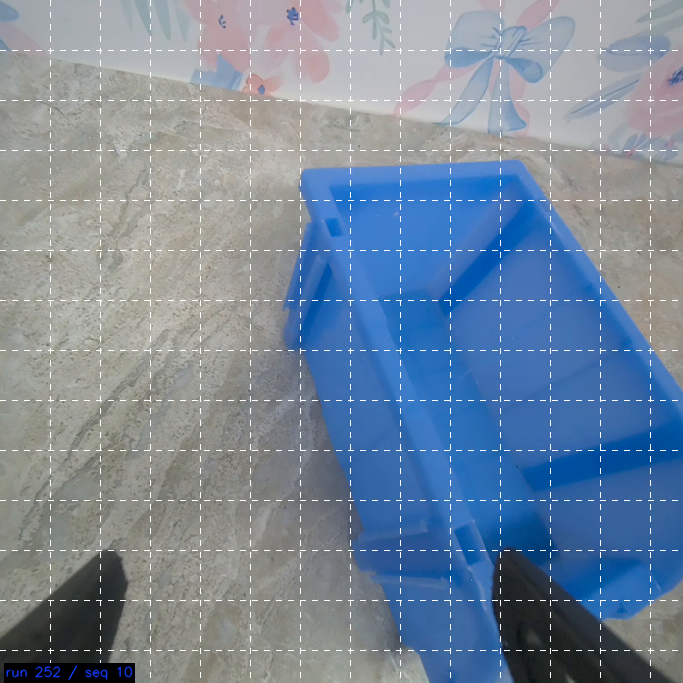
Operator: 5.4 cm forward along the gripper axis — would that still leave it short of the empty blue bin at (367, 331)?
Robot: Yes
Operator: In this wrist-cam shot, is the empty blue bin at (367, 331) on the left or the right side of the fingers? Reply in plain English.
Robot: Right, as far as I can tell.
